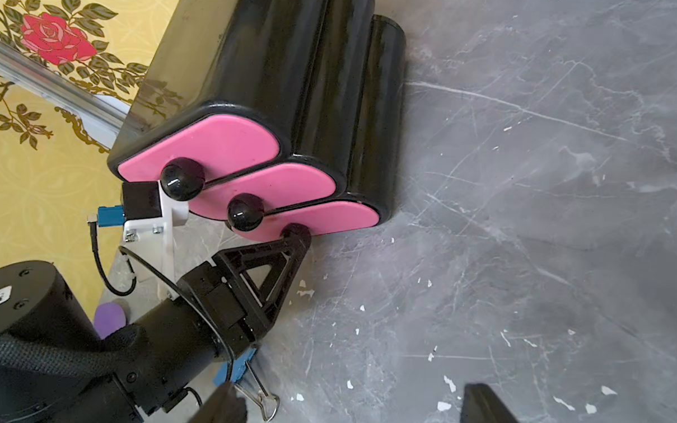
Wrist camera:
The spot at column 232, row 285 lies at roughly 28.1 centimetres from the camera.
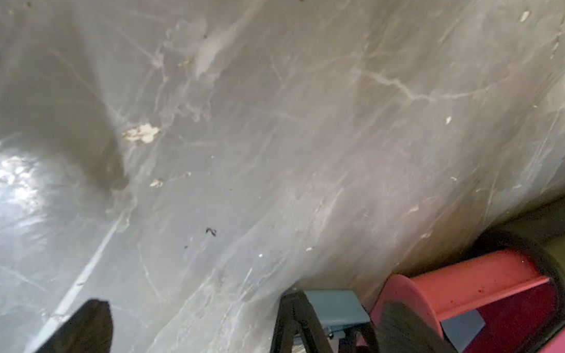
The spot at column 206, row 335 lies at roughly 19.2 centimetres from the camera.
